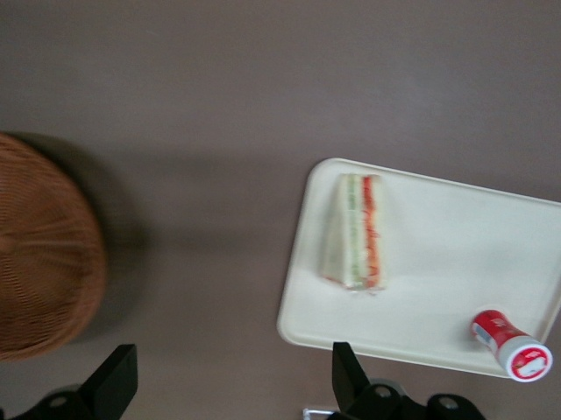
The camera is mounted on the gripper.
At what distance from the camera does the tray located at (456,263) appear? 45.1 centimeters
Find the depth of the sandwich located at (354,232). 38.4 centimeters
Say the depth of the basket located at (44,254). 42.8 centimeters
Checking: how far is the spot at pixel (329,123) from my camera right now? 40.9 centimeters
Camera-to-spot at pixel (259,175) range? 42.4 centimeters
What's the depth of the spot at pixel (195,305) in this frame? 46.7 centimeters
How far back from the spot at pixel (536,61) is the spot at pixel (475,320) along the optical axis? 7.6 centimeters
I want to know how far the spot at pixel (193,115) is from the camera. 40.7 centimeters
